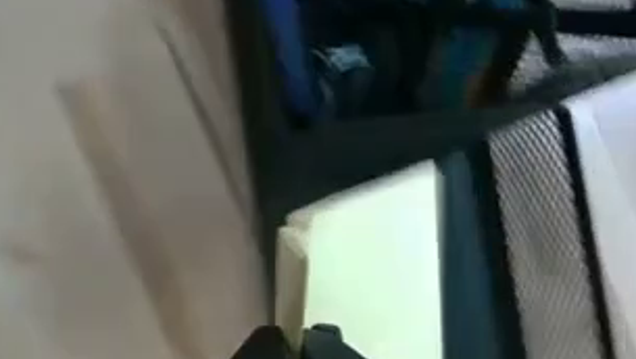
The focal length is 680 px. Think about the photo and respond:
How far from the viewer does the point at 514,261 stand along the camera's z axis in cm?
29.3

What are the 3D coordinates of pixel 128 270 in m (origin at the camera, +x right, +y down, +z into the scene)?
(-0.065, 0.031, 0.226)

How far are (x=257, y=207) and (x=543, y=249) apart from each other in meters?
0.13

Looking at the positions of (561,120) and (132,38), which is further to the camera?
(561,120)

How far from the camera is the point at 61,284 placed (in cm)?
21.5

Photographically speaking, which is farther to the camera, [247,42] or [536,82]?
[247,42]

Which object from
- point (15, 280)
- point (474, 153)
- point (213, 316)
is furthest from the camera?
point (474, 153)

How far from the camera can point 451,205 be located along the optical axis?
28.3 centimetres

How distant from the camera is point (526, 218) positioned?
30.1 centimetres

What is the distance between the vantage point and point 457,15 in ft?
0.77

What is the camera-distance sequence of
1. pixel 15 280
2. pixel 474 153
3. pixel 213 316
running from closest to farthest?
pixel 15 280 → pixel 213 316 → pixel 474 153

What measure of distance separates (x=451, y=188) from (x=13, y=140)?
170 millimetres

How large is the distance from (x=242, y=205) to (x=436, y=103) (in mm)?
77

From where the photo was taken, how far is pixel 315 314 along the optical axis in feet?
0.37

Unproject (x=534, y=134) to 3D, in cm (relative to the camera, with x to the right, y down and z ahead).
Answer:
(9.3, -1.9, 31.0)

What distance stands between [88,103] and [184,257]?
0.06 metres

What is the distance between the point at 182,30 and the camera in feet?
0.83

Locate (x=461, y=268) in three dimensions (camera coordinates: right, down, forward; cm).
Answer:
(5.7, 3.6, 28.0)

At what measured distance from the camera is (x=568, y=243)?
0.31 metres

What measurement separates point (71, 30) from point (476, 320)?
0.19 metres

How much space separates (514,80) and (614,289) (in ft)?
0.48

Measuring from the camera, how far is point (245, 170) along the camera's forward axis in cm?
25.2

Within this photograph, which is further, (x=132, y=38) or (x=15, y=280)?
(x=132, y=38)
